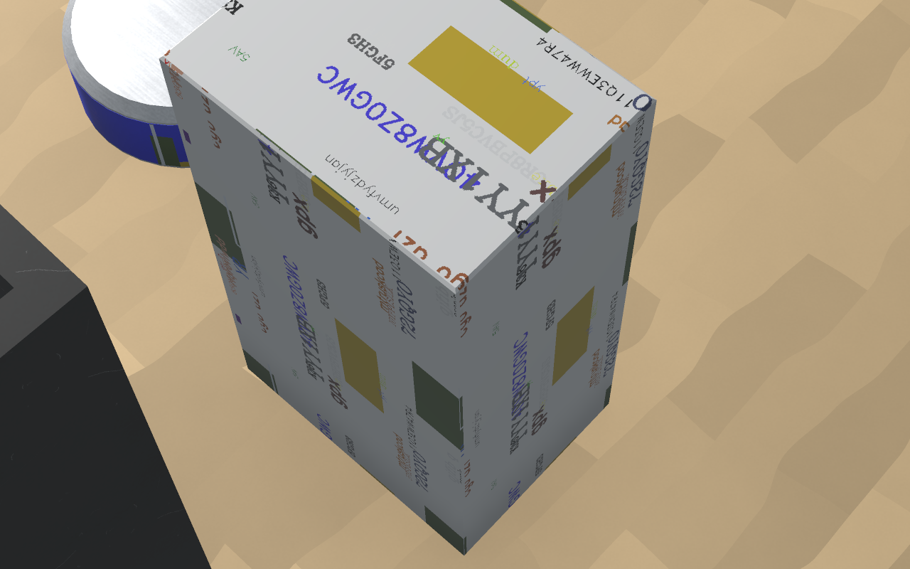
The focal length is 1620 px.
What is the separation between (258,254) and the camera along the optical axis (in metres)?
0.435

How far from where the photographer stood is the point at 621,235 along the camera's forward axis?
0.419 m

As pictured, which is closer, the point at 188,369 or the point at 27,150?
the point at 188,369

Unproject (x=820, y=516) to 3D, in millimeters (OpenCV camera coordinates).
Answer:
(113, 72, 502)

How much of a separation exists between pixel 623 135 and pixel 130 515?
0.142 metres

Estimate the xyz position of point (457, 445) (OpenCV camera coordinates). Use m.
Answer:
(0.001, 0.042, 0.425)

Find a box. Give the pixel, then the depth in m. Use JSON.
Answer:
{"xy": [419, 230], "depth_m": 0.359}

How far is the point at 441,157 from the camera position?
0.368 metres

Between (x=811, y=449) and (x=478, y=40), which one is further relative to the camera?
(x=811, y=449)

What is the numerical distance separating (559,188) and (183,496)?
0.201 metres

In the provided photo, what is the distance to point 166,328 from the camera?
53.8 cm

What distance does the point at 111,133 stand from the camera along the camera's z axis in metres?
0.561

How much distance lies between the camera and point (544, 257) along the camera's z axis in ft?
1.255

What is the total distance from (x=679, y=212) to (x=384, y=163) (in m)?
0.211

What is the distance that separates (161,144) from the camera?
55.2cm

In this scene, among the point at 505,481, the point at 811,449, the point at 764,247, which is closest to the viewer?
the point at 505,481

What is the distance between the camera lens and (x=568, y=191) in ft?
1.206

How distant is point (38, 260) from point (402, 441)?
0.181 m
